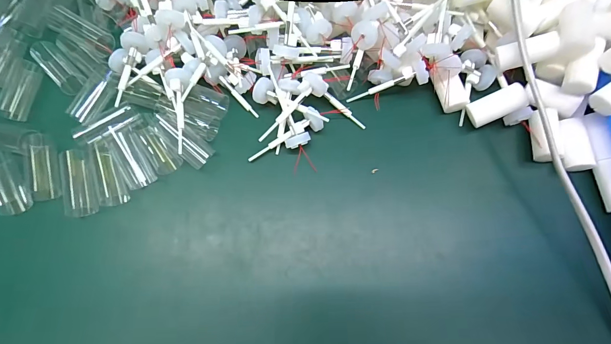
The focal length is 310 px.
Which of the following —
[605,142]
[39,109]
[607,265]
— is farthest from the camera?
[39,109]

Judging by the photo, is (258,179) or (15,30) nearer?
(258,179)

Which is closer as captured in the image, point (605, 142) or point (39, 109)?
point (605, 142)

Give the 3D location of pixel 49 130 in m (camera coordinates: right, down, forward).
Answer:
(-0.218, -0.035, 0.268)

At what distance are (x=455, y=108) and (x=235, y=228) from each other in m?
0.204

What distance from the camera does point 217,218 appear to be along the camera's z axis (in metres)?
0.246

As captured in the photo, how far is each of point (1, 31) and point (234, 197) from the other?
0.858ft

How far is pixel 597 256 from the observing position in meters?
0.222

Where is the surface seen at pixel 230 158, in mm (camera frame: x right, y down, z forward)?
(-63, -11, 262)

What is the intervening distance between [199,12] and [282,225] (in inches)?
7.42

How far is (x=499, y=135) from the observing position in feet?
0.883

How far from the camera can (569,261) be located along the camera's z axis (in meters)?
0.237

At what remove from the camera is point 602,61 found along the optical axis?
23.3 cm

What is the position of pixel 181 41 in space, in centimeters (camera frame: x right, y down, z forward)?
(-10.0, -10.5, 25.4)

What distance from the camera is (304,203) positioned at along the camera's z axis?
0.821 ft

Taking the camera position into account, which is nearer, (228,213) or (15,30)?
(228,213)

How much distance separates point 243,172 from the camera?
25.8cm

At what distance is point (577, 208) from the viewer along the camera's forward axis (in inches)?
8.86

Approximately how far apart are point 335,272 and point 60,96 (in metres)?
0.281

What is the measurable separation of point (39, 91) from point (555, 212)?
43.9 cm

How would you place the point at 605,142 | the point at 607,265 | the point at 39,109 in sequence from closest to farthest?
the point at 607,265 → the point at 605,142 → the point at 39,109

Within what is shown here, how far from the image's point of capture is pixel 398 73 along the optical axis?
0.264 meters

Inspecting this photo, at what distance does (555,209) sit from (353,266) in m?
0.163
